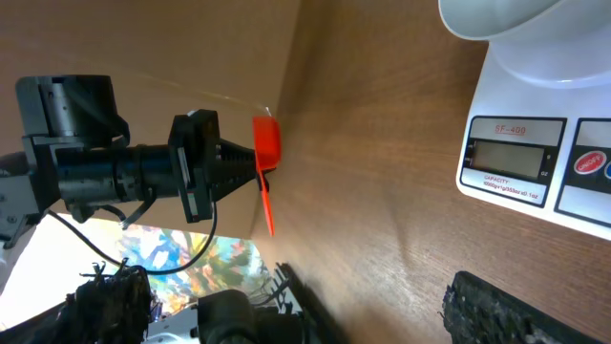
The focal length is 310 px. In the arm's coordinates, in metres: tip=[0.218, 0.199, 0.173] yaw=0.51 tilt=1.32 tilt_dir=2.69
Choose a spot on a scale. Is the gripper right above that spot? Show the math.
Scale: at (536, 162)
Going straight down, the gripper lands: right of the picture
Offset right in the picture: about -0.004 m
Offset up in the picture: about 0.085 m
Picture right, in the arm's axes = (cos(yaw), sin(yaw)) = (cos(0.51), sin(0.51)) = (0.873, 0.488)
Picture up, in the arm's axes = (-sin(yaw), cos(yaw)) = (-0.488, 0.873)
Move = offset right * picture right + offset up * picture up = -0.004 * (0.873, 0.488) + 0.085 * (-0.488, 0.873) = (-0.045, 0.072) m
Goal = tip + move = (0.218, 0.199) + (-0.045, 0.072) = (0.173, 0.271) m
Distance to move = sqrt((-0.045)^2 + 0.072^2) = 0.085 m
Lined up (within 0.02 m)? 0.085 >= 0.02, so no
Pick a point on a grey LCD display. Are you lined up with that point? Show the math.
Grey LCD display: at (514, 159)
Going straight down, the gripper lands: right of the picture
Offset right in the picture: about -0.015 m
Offset up in the picture: about 0.093 m
Picture right, in the arm's axes = (cos(yaw), sin(yaw)) = (cos(0.51), sin(0.51)) = (0.873, 0.488)
Picture up, in the arm's axes = (-sin(yaw), cos(yaw)) = (-0.488, 0.873)
Move = offset right * picture right + offset up * picture up = -0.015 * (0.873, 0.488) + 0.093 * (-0.488, 0.873) = (-0.058, 0.074) m
Goal = tip + move = (0.218, 0.199) + (-0.058, 0.074) = (0.160, 0.273) m
Distance to move = sqrt((-0.058)^2 + 0.074^2) = 0.094 m
Lined up (within 0.02 m)? 0.094 >= 0.02, so no
